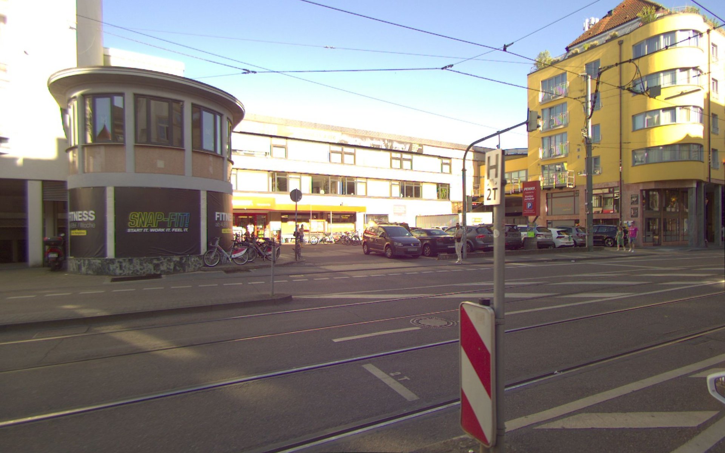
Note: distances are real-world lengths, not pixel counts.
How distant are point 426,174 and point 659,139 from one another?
20.7 metres

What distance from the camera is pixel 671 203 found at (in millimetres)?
33842

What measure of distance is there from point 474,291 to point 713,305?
4333 millimetres

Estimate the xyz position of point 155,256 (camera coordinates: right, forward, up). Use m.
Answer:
(-7.28, 12.89, -0.92)

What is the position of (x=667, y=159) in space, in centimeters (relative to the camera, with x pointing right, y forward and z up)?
(2295, 2828, 512)

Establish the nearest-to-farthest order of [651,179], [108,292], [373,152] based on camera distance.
1. [108,292]
2. [651,179]
3. [373,152]

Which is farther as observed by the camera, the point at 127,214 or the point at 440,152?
the point at 440,152

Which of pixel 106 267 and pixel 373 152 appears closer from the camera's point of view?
pixel 106 267

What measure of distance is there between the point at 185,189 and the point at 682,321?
14209mm

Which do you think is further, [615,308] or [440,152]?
[440,152]

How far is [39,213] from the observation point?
1515 centimetres

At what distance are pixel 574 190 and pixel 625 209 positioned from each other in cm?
474

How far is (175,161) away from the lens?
43.7 ft

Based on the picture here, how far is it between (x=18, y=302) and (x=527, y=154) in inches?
1579

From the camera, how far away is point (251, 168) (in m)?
32.6

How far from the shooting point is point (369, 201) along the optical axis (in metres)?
38.2

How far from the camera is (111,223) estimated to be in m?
12.6

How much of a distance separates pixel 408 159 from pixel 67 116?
31.9m

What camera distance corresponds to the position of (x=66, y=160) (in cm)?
1381

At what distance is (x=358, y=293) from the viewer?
8.58 m

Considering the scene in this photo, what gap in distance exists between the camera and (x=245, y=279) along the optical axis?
35.5ft

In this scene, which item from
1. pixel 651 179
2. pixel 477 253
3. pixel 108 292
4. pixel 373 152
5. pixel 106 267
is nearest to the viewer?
pixel 108 292

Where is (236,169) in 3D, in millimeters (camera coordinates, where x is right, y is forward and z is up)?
(-11033, 31866, 4905)
